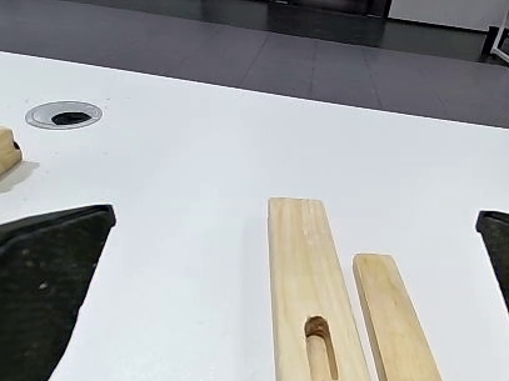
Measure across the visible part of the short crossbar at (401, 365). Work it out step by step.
Physical span ≈ 2.6 cm
Opposite edges: (378, 373), (432, 355)
Apparent span = √((432 - 378)² + (373 - 355)²) = 57 px
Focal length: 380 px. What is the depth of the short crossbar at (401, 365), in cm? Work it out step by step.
Distance from the camera = focal length × physical span / apparent span = 380 × 2.6 / 57 = 17.3 cm
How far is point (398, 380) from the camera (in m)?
0.157
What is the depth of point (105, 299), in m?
0.184
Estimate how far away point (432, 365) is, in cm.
16.5
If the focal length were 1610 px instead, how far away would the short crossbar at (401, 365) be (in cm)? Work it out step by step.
Distance from the camera = focal length × physical span / apparent span = 1610 × 2.6 / 57 = 73.4 cm
